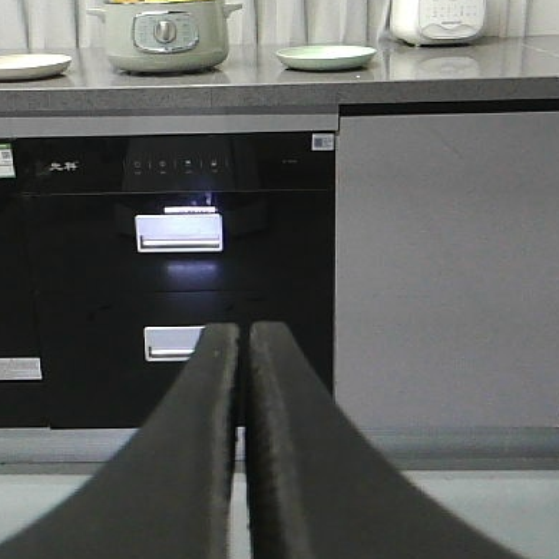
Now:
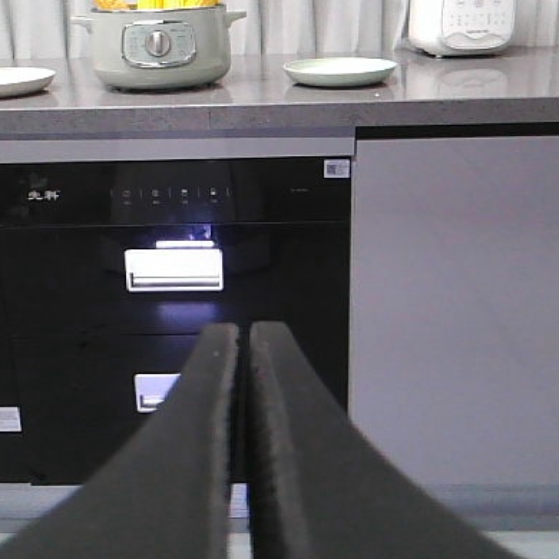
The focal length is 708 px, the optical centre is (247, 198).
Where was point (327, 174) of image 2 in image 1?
[314, 146]
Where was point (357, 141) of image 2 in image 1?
[340, 117]
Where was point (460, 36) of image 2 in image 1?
[436, 27]
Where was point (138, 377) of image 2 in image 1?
[147, 330]
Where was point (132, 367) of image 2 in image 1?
[142, 321]
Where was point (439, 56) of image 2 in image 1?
[418, 45]
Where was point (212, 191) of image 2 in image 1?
[213, 162]
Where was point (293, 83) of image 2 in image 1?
[284, 68]
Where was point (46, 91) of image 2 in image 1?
[63, 74]
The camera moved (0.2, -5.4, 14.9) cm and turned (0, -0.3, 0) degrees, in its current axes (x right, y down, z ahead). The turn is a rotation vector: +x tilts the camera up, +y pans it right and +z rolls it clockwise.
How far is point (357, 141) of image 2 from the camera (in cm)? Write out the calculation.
Same point in image 1: (340, 117)
Lens distortion: small
Corrected for the turn = (340, 117) rotated by (0, 0.3, 0) degrees = (344, 117)
Parallax in y = 117 - 141 = -24 px
Pixels from centre = 117 - 198 = -81 px
Depth = (focal length · move down - pixels from centre · move ahead) / parallax = (708 · (-5.4) - (-81) · 14.9) / (-24) = (-3823.2 - (-1206.9)) / (-24) = -2616.3 / (-24) = 109.0 cm
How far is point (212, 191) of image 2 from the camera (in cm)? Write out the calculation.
Same point in image 1: (213, 162)
Lens distortion: small
Corrected for the turn = (213, 162) rotated by (0, 0.3, 0) degrees = (217, 162)
Parallax in y = 162 - 191 = -29 px
Pixels from centre = 162 - 198 = -36 px
Depth = (focal length · move down - pixels from centre · move ahead) / parallax = (708 · (-5.4) - (-36) · 14.9) / (-29) = (-3823.2 - (-536.4)) / (-29) = -3286.8 / (-29) = 113.3 cm
